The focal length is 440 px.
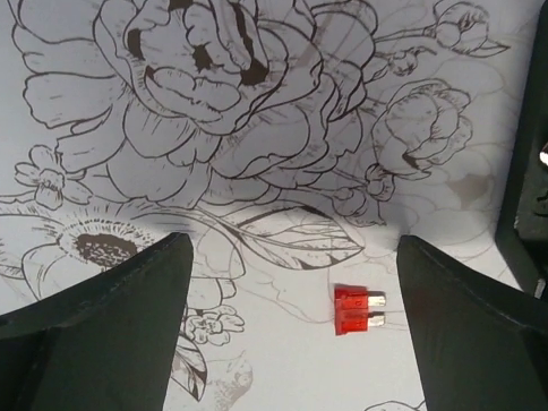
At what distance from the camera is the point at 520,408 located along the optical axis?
0.064m

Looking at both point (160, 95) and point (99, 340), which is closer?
point (99, 340)

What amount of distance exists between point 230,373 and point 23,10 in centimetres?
15.2

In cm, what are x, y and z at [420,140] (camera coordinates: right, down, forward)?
(4.5, -2.0, 13.4)

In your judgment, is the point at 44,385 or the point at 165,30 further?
the point at 165,30

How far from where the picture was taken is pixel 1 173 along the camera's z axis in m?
0.156

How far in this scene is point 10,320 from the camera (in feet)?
0.267

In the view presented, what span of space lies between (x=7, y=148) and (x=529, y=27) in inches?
6.52

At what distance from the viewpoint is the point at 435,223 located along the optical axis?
147mm

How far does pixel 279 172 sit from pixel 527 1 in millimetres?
85

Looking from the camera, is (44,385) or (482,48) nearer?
(44,385)

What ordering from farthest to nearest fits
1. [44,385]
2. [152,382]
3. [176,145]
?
[176,145], [152,382], [44,385]

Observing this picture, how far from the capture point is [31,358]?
68mm

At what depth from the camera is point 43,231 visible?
166 millimetres

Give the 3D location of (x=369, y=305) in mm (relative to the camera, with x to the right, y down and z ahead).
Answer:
(36, 37, 166)

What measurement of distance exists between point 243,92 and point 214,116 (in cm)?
1.2

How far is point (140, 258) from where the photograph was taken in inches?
4.79

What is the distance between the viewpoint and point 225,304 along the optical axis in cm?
17.3

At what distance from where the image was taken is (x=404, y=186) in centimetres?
14.2

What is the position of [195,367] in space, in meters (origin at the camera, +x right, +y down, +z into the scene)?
(-0.033, 0.068, 0.192)

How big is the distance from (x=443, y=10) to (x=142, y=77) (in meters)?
0.089

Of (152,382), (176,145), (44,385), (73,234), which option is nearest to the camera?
(44,385)

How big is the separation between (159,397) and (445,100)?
116 millimetres
